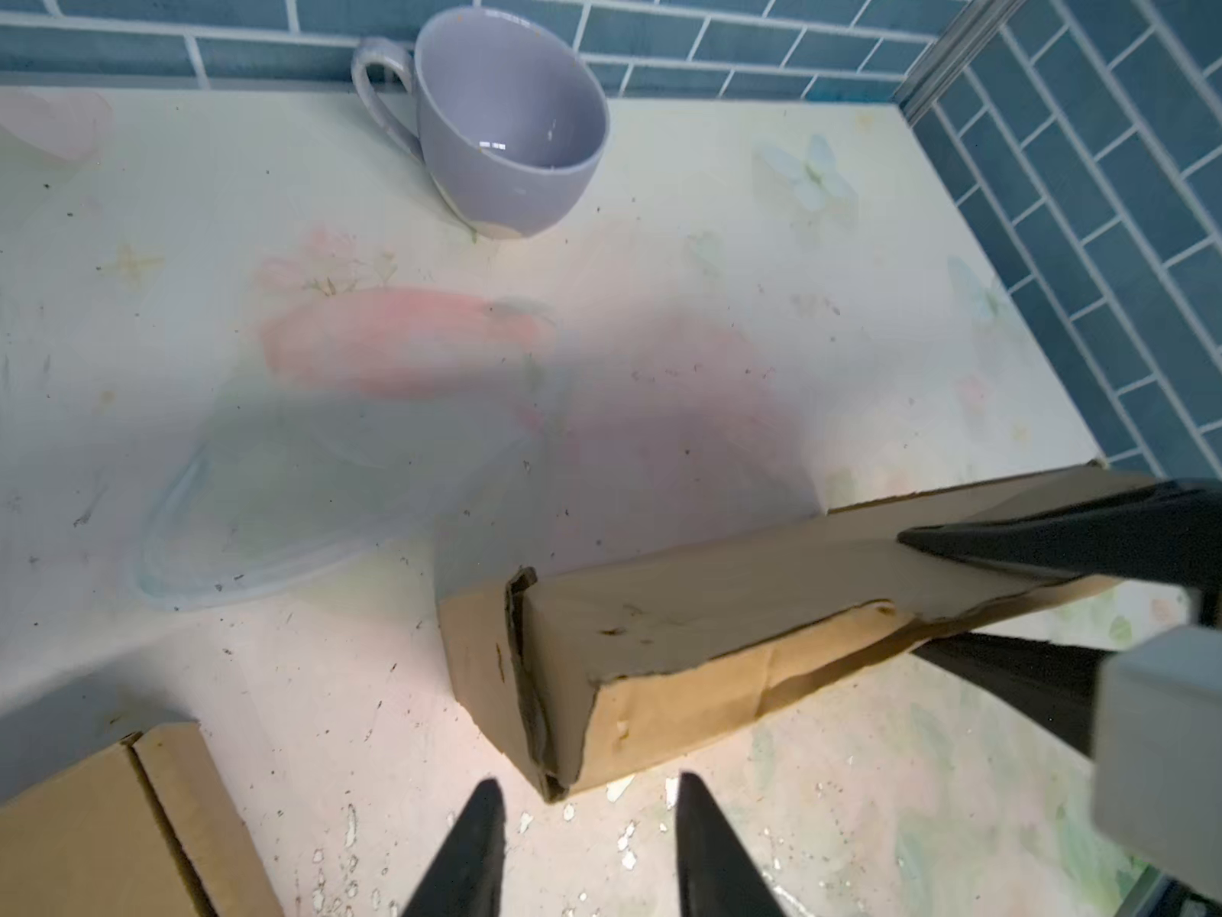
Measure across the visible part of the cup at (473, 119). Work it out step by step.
True span: about 12.1 cm
Edge pixels: (422, 164), (562, 42)
Span in pixels = sqrt((562 - 422)^2 + (164 - 42)^2) = 186 px
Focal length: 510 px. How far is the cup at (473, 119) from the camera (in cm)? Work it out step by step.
Depth = focal length * true span / span in pixels = 510 * 12.1 / 186 = 33.2 cm
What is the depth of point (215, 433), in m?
0.272
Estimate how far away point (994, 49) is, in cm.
59.7
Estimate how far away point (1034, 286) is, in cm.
62.1
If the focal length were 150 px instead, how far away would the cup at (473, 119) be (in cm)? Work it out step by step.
Depth = focal length * true span / span in pixels = 150 * 12.1 / 186 = 9.8 cm
